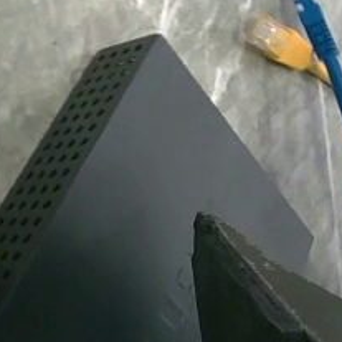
### Who's farther from the camera here, the point at <278, 83> or the switch seen at <112, 243>?
the point at <278, 83>

### By what amount is the point at <146, 203> deeper than the point at <243, 288>?
6.9 cm farther.

### Work out whether the point at <32, 116> or the point at <198, 56> is the more distant one.
It would be the point at <198, 56>.

